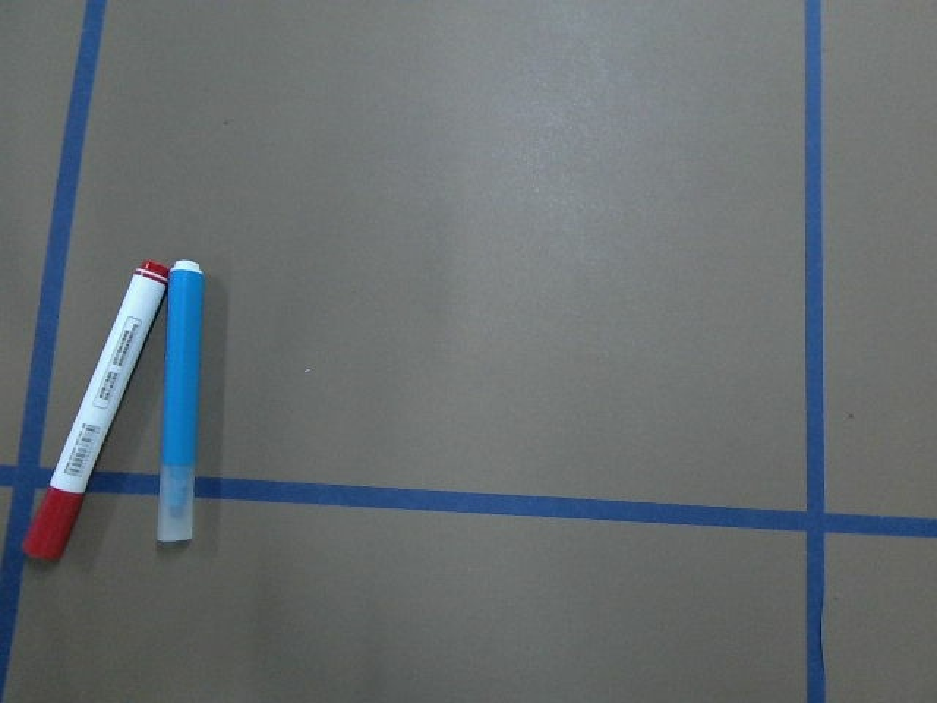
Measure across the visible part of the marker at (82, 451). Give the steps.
Real size ≈ 14.4 cm
Edge pixels: (39, 557), (159, 263)
Apparent size = √((159 - 39)² + (557 - 263)²) = 318 px
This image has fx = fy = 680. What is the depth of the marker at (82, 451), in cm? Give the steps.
Depth = focal length × real size / apparent size = 680 × 14.4 / 318 = 30.8 cm
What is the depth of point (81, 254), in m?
0.334
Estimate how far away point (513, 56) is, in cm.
37.3
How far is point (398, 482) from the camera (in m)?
0.334
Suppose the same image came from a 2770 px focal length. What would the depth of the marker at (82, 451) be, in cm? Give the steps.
Depth = focal length × real size / apparent size = 2770 × 14.4 / 318 = 125.4 cm
